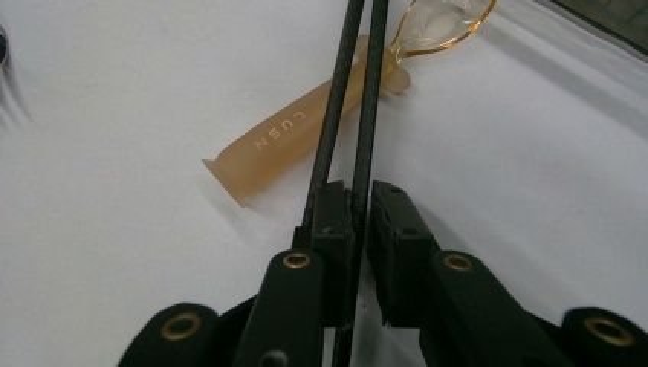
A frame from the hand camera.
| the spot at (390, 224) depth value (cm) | 7.6 |
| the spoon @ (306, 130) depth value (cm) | 11.2 |
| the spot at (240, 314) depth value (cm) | 6.4 |
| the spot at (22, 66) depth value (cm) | 14.9 |
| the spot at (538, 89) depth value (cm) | 12.4 |
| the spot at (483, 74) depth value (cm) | 12.9 |
